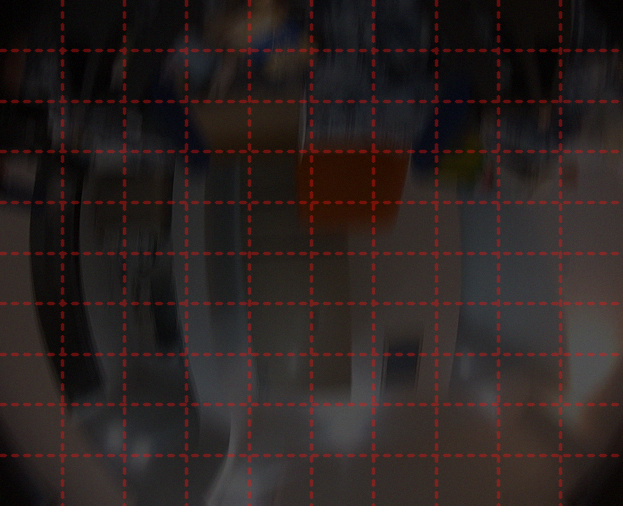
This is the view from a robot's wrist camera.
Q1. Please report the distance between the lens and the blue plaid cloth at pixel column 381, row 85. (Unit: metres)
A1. 0.25 m

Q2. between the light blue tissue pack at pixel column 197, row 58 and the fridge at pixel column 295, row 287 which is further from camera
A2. the fridge

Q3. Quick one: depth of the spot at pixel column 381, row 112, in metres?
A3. 0.33 m

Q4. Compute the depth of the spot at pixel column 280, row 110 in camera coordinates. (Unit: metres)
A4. 0.34 m

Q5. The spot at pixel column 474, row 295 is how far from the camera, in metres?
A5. 2.92 m

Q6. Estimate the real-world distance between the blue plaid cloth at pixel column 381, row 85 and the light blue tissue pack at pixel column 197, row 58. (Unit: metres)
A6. 0.22 m

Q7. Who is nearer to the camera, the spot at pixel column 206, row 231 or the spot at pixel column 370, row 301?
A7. the spot at pixel column 206, row 231

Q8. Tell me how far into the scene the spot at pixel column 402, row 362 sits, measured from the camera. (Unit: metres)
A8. 1.60 m

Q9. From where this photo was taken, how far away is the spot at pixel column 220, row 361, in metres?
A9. 1.29 m

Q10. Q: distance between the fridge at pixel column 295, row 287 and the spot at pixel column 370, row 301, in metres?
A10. 0.71 m

